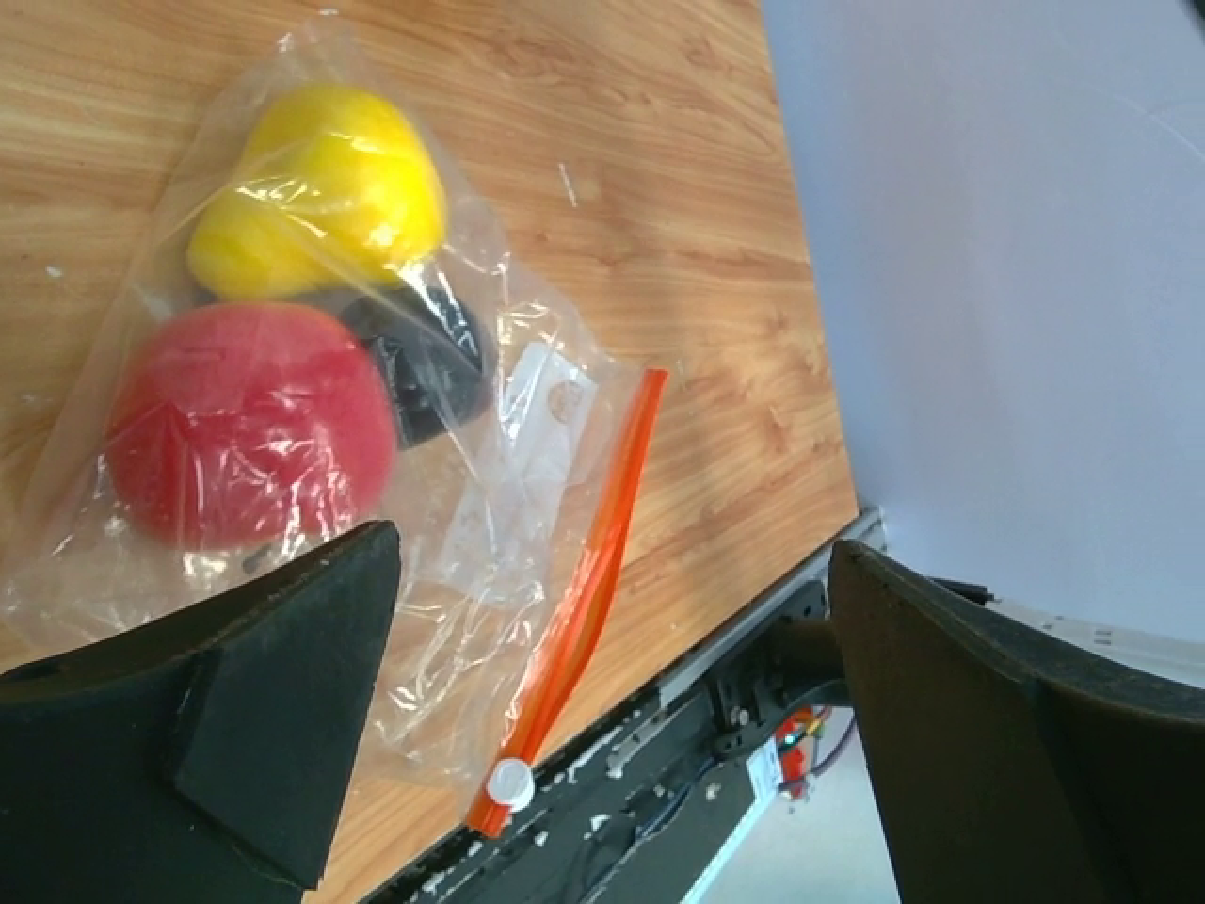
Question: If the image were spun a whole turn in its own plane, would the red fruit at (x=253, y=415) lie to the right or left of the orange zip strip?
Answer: left

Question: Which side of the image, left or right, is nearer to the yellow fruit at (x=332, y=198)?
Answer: left

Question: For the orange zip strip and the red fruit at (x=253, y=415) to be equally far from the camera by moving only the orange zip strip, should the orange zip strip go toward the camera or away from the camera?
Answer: toward the camera

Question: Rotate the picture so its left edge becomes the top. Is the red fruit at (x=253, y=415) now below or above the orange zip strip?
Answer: above

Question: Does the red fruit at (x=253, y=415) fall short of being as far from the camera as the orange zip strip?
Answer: yes

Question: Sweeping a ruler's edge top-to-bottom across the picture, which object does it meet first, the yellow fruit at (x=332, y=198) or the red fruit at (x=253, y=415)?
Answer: the yellow fruit

